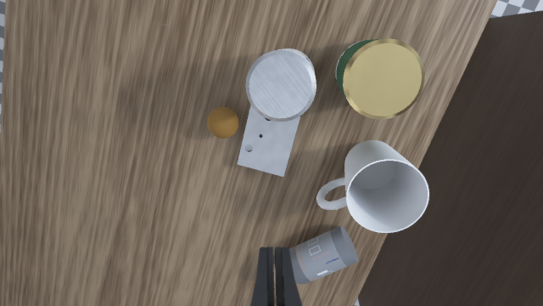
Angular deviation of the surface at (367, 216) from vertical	4 degrees
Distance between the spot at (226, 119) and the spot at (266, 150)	6.8 centimetres
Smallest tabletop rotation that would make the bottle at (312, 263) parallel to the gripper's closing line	32 degrees
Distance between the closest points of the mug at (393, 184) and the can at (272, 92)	8.5 centimetres
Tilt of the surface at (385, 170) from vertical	90 degrees
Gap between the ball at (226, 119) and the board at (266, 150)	0.9 centimetres
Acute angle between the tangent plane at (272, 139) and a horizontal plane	0 degrees
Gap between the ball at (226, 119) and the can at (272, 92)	4.7 centimetres
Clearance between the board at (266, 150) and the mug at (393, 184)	5.2 centimetres
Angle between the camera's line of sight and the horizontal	72 degrees
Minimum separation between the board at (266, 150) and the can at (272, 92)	1.0 centimetres
